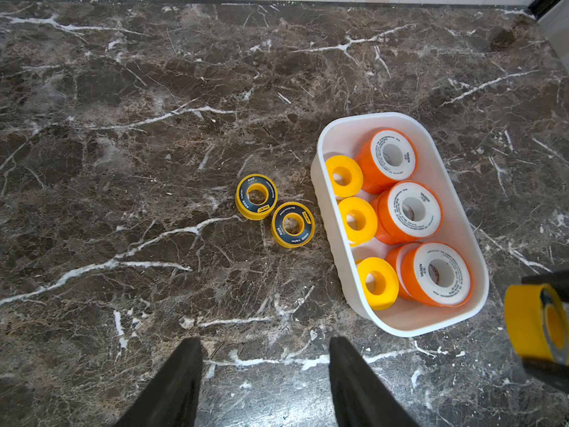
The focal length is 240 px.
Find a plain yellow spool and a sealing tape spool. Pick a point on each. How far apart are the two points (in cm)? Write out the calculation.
Plain yellow spool: pixel (381, 298), depth ≈ 28.8 cm
Sealing tape spool: pixel (255, 211), depth ≈ 30.6 cm
Gap across the image ≈ 18.1 cm
Depth gap = 30.6 − 28.8 = 1.8 cm
Total distance = √(gap across the image² + depth gap²) = √(18.1² + 1.8²) = 18.2 cm
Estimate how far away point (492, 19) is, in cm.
51.7
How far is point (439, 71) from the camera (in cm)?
44.9
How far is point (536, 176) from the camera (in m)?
0.410
